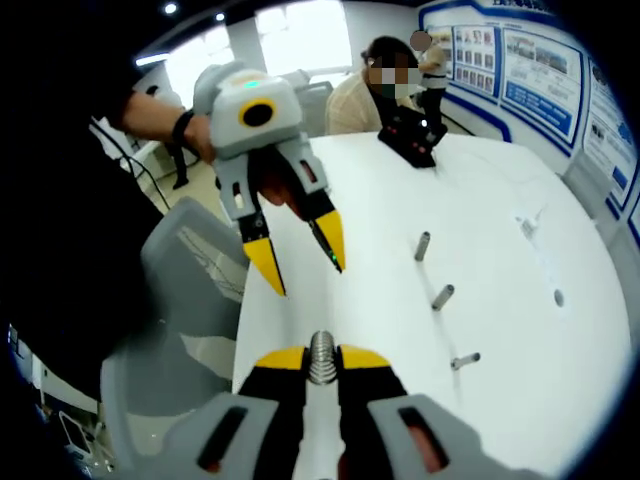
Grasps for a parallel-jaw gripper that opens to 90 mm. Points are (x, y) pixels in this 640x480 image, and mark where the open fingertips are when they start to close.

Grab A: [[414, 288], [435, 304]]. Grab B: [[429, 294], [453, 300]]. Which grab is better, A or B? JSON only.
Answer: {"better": "B", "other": "finger_hits_object"}

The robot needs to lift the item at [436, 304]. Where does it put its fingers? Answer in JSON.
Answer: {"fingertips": [[431, 290], [451, 307]]}

